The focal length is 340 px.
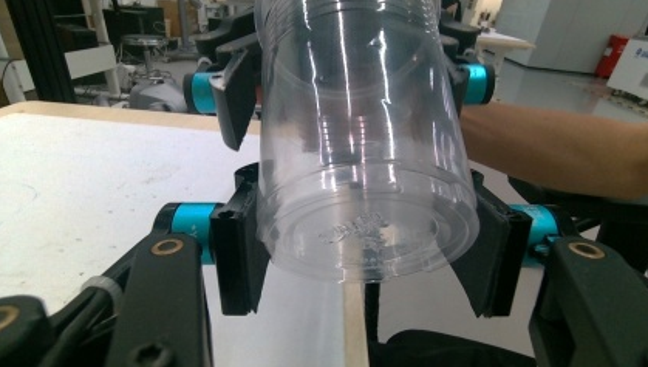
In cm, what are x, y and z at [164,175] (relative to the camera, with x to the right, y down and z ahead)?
(-18.6, -0.9, 39.0)

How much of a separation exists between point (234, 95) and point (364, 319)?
0.19m

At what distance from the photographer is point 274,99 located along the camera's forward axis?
0.09 metres

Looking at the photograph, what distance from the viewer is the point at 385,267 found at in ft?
0.29

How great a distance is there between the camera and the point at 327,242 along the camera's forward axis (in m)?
0.08

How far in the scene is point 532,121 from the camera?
0.29 meters

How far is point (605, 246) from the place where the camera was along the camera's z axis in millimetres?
69

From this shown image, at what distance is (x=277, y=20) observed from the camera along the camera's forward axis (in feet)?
0.32

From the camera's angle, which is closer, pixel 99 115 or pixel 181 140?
pixel 181 140

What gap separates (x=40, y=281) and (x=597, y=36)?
5799 mm

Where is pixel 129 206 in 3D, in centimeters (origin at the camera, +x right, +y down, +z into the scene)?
(-19.5, 2.3, 33.2)

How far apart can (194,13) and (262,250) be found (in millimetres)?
4252

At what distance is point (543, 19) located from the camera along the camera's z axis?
421.8 cm

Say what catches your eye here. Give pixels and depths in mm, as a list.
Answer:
- cup (361, 154): 74 mm

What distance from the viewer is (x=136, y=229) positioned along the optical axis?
1.003 ft

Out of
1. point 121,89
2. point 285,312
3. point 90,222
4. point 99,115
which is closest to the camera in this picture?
point 285,312

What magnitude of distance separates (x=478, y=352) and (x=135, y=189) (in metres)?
0.40

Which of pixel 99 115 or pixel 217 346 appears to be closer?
pixel 217 346
